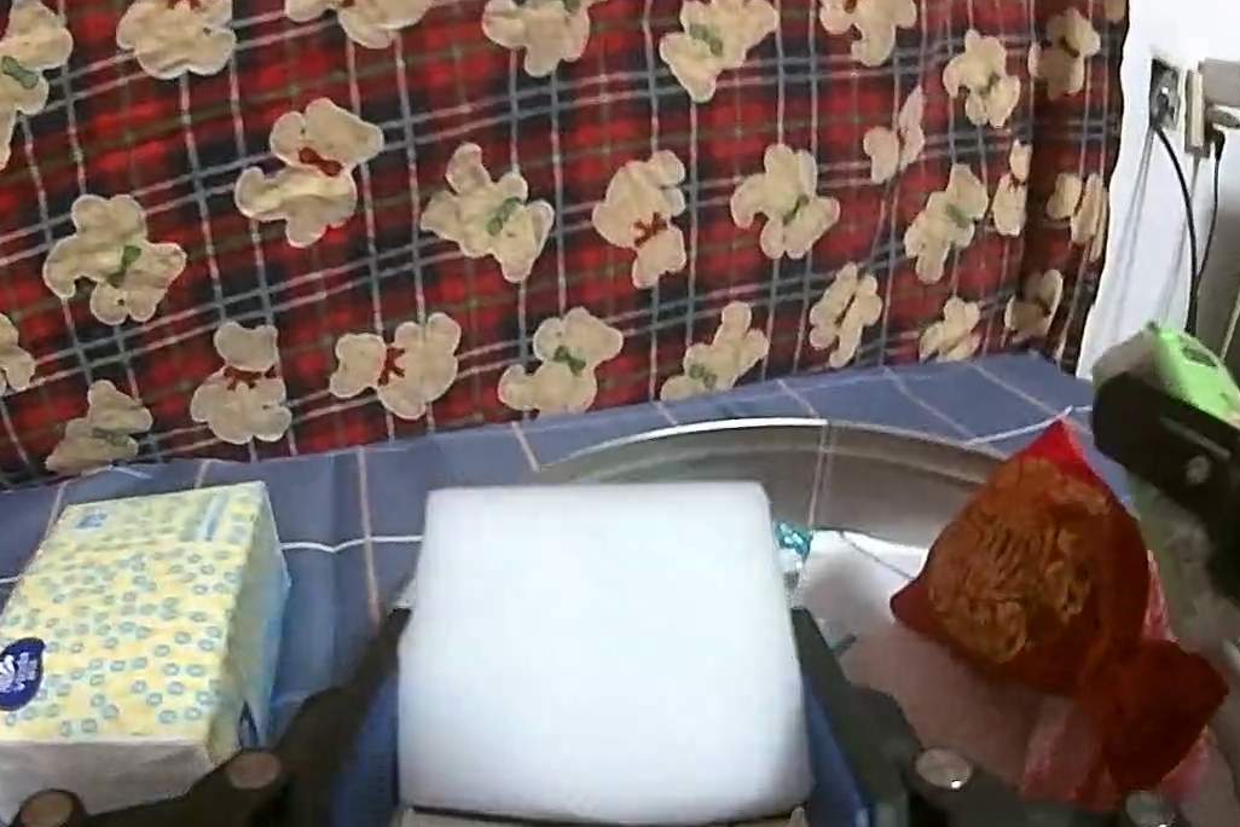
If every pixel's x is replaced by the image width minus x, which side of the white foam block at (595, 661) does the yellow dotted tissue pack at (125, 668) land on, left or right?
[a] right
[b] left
a
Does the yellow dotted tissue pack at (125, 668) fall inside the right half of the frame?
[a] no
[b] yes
a
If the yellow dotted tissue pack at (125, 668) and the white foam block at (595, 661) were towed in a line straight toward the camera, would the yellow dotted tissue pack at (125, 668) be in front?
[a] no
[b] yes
a
